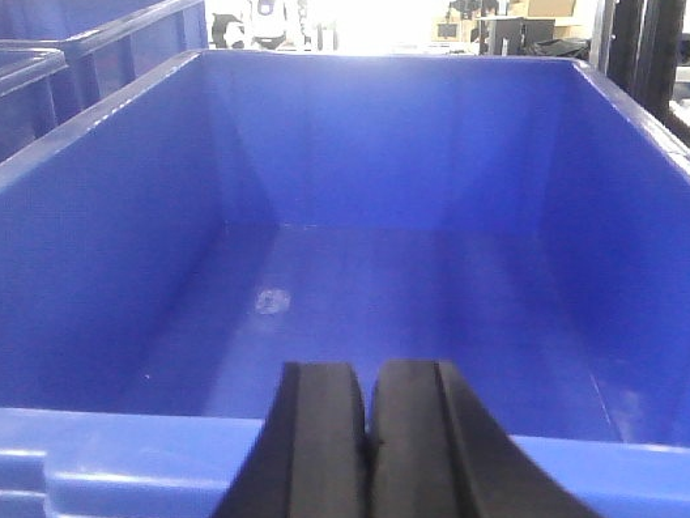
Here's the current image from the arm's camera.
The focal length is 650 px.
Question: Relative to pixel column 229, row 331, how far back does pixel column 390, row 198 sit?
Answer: 134 mm

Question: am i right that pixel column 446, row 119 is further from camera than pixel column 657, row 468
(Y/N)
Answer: Y

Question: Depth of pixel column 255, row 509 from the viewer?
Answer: 76 mm

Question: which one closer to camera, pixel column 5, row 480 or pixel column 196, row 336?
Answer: pixel column 5, row 480

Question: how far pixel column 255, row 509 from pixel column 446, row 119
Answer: 534 mm

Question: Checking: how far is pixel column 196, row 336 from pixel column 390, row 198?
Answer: 234 mm

